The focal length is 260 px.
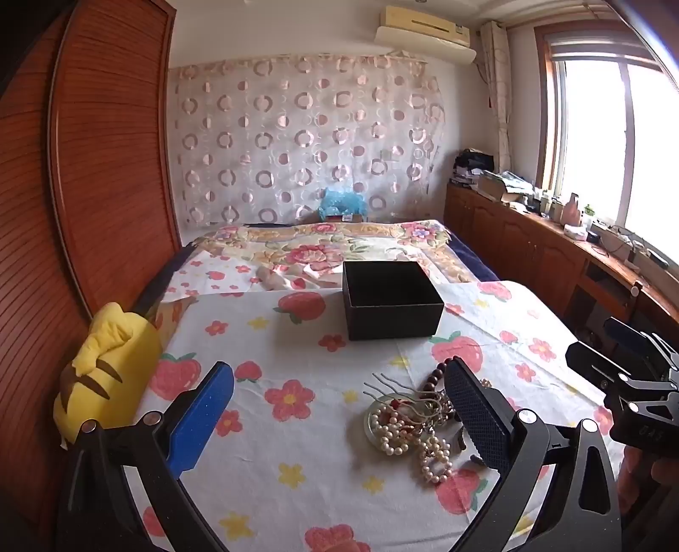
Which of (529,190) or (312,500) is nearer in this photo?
(312,500)

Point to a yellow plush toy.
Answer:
(106,374)

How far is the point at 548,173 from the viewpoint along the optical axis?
4.524 feet

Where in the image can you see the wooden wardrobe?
[85, 170]

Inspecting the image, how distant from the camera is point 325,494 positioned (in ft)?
0.576

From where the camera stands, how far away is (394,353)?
0.332 metres

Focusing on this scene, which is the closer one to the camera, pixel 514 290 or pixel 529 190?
pixel 514 290

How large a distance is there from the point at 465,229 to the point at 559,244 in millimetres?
982

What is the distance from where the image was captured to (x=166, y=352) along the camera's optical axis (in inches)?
12.12

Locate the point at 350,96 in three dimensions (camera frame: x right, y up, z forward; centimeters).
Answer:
(9.2, 152.7, 166.3)

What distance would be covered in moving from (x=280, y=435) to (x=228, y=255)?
3.475 ft

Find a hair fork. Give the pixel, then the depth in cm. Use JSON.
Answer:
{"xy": [395, 389], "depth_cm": 28.1}

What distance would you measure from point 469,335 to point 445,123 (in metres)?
2.250

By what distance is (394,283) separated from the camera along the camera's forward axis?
437 mm

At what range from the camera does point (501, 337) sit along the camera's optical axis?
1.145ft

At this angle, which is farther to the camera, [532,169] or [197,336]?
[532,169]

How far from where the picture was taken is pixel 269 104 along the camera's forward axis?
63.50 inches

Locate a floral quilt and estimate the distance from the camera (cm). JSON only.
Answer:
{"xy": [323, 246], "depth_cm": 131.6}

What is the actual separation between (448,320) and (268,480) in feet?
1.104

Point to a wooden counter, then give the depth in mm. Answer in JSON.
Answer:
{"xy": [552, 238], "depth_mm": 1090}

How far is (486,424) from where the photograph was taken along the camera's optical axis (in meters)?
0.067

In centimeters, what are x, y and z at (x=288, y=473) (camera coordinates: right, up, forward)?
(-4.6, -16.8, 19.3)
